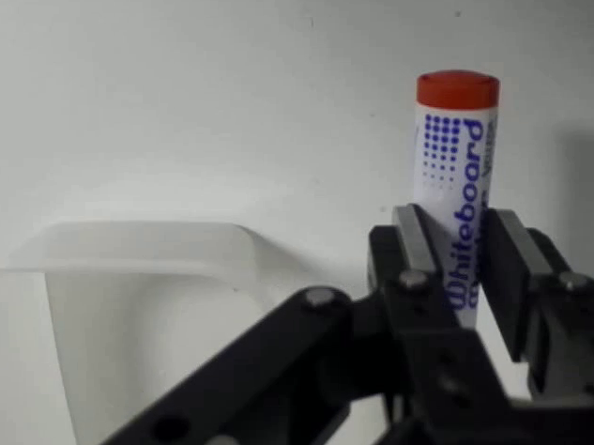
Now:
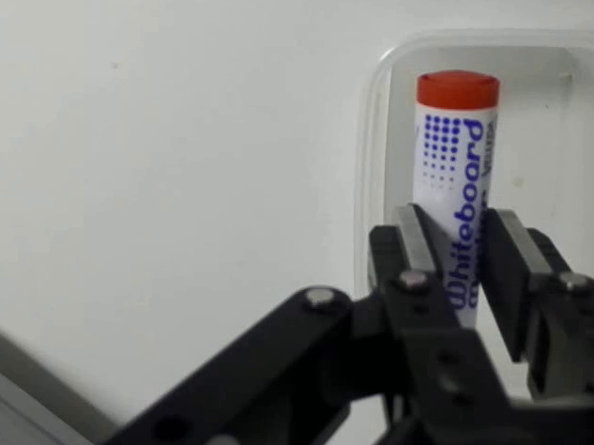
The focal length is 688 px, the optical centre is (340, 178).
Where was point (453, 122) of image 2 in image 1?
moved
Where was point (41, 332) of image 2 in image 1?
out of view
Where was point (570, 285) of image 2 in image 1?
on the gripper
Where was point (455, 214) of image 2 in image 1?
moved
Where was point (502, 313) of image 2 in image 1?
on the gripper
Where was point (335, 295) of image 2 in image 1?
on the gripper
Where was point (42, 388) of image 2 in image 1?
out of view
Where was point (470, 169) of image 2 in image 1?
moved
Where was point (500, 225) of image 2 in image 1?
on the gripper
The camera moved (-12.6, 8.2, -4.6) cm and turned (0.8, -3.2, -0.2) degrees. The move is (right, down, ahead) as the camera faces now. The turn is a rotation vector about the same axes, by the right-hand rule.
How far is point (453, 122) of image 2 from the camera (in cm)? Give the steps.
In image 1: it moved, so can't triangulate
Estimated depth ≈ 16.1 cm
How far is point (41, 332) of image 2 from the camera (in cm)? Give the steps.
In image 1: out of view, so can't triangulate
Estimated depth ≈ 36.9 cm
